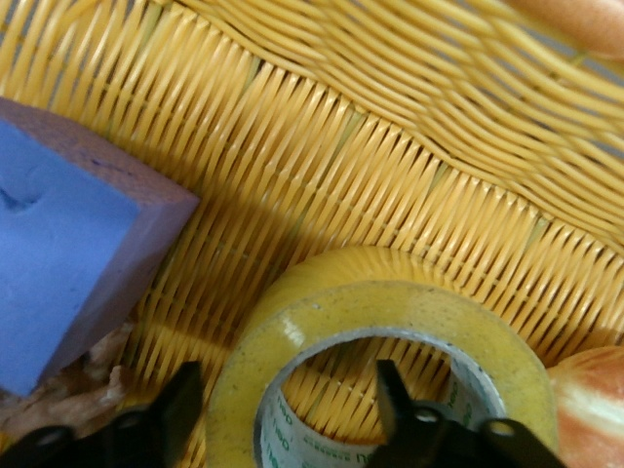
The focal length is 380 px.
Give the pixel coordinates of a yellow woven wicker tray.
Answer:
[322,146]

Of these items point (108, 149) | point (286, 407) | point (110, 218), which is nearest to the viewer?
point (110, 218)

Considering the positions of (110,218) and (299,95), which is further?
(299,95)

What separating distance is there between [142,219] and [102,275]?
0.02 m

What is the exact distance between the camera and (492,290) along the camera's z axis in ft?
0.53

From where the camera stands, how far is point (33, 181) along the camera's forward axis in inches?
3.71

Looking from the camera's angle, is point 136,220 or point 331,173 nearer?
point 136,220

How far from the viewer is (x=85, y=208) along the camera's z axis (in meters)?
0.10

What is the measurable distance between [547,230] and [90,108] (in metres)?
0.19

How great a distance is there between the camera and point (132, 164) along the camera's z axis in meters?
0.14

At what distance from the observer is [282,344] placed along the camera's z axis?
0.11 metres

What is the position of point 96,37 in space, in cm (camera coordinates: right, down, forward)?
(-8.2, -7.4, 14.0)

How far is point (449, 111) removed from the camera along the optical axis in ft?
0.39

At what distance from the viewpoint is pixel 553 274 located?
0.514ft

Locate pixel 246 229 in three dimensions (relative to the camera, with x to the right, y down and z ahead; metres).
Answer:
(-0.029, -0.002, 0.158)

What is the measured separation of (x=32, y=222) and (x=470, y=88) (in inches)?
4.86

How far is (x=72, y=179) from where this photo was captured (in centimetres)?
9.6

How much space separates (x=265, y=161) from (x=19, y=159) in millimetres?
80

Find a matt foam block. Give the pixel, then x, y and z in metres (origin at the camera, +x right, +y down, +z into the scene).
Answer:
(69, 263), at (-0.065, 0.007, 0.099)
